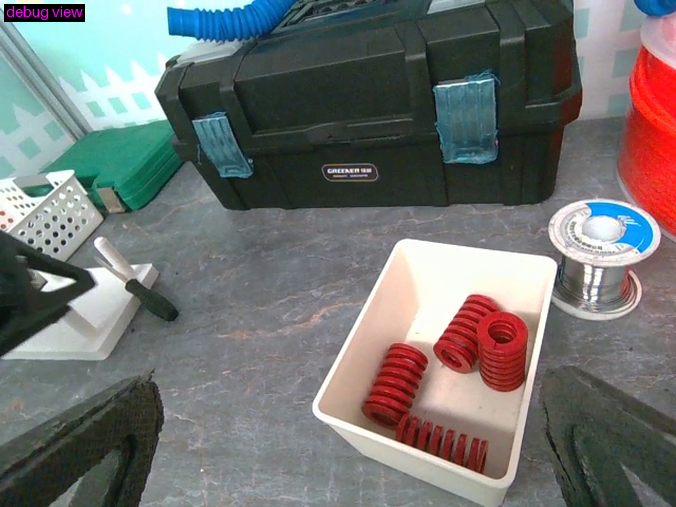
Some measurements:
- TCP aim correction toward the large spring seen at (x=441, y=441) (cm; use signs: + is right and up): [+6, -15]
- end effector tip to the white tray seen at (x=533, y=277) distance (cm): 22
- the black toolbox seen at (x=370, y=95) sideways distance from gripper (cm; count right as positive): +2
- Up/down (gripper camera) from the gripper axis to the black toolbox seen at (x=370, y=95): up
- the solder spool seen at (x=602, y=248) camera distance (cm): 26
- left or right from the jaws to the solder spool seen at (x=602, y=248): right
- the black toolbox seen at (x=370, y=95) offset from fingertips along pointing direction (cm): 30
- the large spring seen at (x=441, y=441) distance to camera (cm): 25
